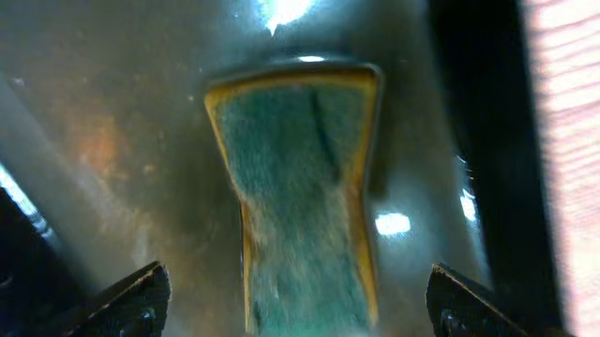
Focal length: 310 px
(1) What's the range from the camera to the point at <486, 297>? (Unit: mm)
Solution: The point at <486, 297> sits about 69 mm away.
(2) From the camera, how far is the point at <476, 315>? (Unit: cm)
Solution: 7.0 cm or so.
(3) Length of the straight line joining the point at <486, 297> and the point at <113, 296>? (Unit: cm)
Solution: Estimated: 8.6 cm.
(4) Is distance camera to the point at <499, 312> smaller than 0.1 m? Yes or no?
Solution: yes
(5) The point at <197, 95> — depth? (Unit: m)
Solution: Depth: 0.114 m.
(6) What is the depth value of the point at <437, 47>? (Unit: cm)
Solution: Around 10.8 cm.
